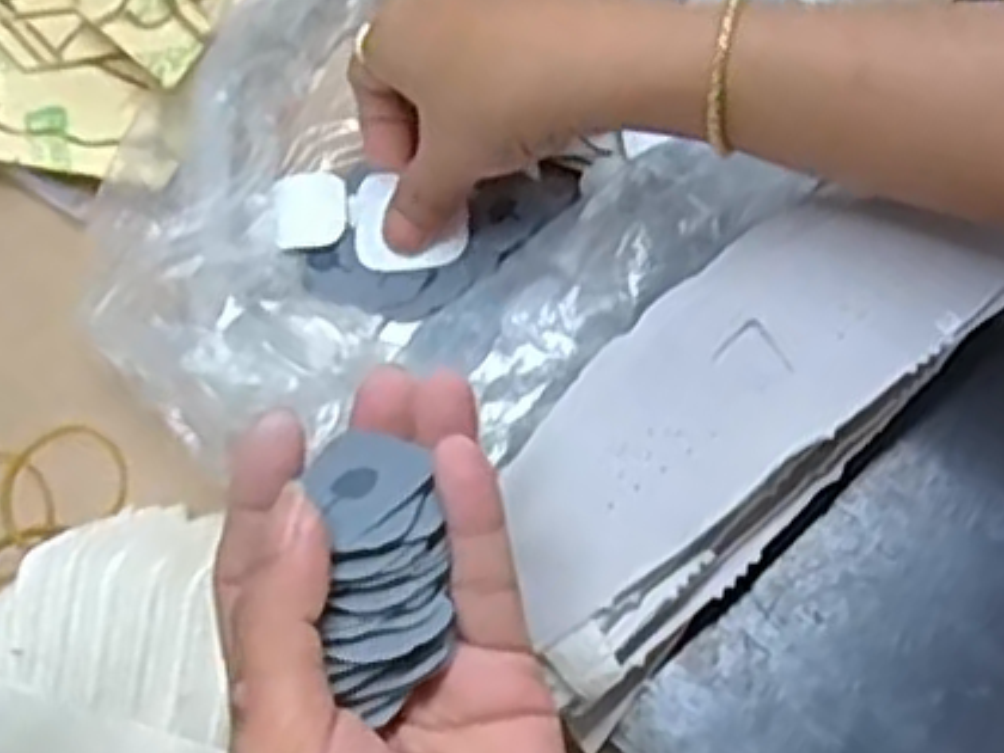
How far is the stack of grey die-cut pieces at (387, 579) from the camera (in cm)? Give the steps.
Endpoints: (353, 427), (387, 728)
Physical size ≈ 6.9 cm
Apparent size = √((387 − 353)² + (728 − 427)²) = 303 px
Focal length ≈ 1400 px
Distance from the camera = focal length × physical size / apparent size = 1400 × 6.9 / 303 = 31.9 cm
